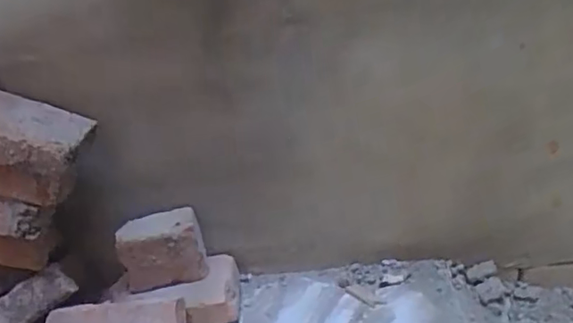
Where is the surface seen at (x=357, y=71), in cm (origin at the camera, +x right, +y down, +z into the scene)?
(8.4, -10.6, 64.2)

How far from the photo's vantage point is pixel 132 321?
0.672 metres

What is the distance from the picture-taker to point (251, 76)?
0.641 m

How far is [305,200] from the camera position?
73.6cm

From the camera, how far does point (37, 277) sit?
2.203ft

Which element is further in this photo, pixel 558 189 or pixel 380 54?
pixel 558 189

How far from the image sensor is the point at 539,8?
1.973 feet

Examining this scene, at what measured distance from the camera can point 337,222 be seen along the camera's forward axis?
2.496 feet

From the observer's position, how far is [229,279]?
0.745 meters

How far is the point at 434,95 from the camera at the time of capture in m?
0.653

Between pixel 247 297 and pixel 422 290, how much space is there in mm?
247

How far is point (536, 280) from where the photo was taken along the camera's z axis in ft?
2.635

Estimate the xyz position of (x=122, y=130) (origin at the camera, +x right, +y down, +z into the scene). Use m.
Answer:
(-0.207, -0.039, 0.686)

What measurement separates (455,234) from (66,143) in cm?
52.2

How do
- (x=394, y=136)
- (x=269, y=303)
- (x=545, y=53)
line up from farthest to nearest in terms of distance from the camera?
(x=269, y=303) → (x=394, y=136) → (x=545, y=53)

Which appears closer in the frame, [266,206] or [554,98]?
[554,98]

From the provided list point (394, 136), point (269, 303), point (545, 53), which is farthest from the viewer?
point (269, 303)

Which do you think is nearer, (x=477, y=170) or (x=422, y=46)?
(x=422, y=46)

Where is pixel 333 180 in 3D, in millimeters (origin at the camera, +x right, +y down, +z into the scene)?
(62, 26, 722)

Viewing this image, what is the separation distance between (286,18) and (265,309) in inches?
15.69

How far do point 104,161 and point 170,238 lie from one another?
128 mm

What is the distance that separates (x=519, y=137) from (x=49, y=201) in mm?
568

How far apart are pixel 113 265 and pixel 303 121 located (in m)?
0.349
